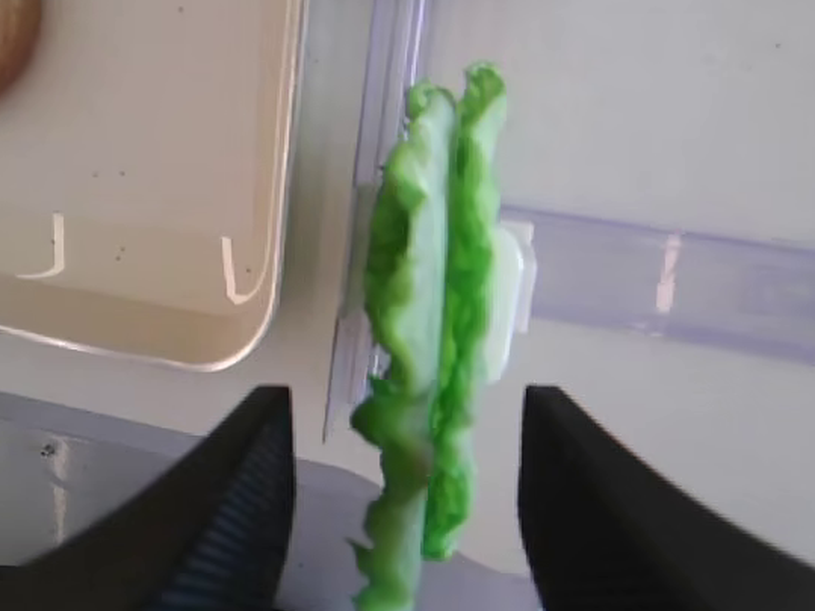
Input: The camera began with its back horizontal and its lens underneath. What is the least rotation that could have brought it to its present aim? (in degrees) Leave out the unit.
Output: 19
